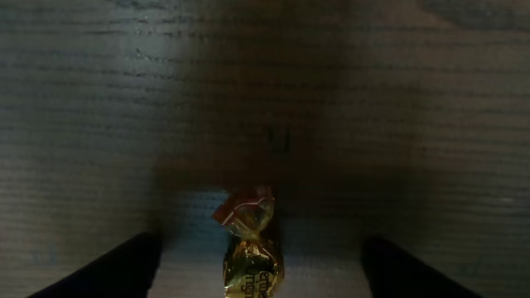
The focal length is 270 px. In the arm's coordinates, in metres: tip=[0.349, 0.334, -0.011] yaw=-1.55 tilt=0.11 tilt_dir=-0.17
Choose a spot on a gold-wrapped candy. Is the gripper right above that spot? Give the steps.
Gold-wrapped candy: pixel (250, 252)
Spot straight below the gripper: (264, 234)
Error right in the picture ≈ -0.004 m
Error up in the picture ≈ 0.008 m (as if seen from straight overhead; perspective puts the point's pixel below the landing spot)
Picture right, in the arm's axes = (cos(yaw), sin(yaw)) = (cos(-1.55), sin(-1.55)) = (0.021, -1.000)
Picture up, in the arm's axes = (-sin(yaw), cos(yaw)) = (1.000, 0.021)
Move = error right × picture right + error up × picture up = -0.004 × (0.021, -1.000) + 0.008 × (1.000, 0.021) = (0.008, 0.004) m
Goal = tip + move = (0.349, 0.334) + (0.008, 0.004) = (0.357, 0.338) m
Length of the move = √(0.008² + 0.004²) = 0.009 m
Lined up (within 0.02 m)? 0.009 < 0.02, so yes
